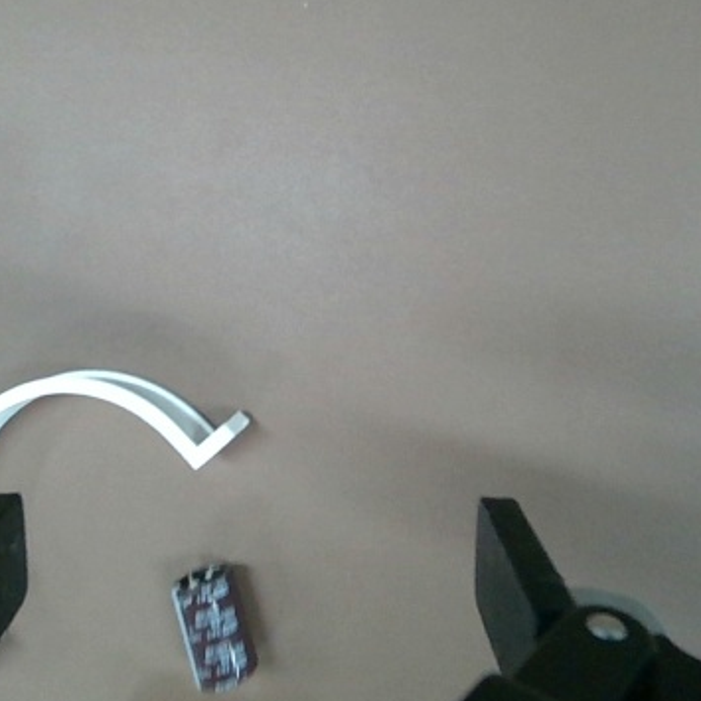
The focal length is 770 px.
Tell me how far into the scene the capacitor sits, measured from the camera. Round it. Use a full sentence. The depth of the capacitor is 34cm.
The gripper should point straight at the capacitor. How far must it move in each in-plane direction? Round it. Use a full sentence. Aligning the claw with the capacitor in the gripper frame takes 3cm left and 11cm down.
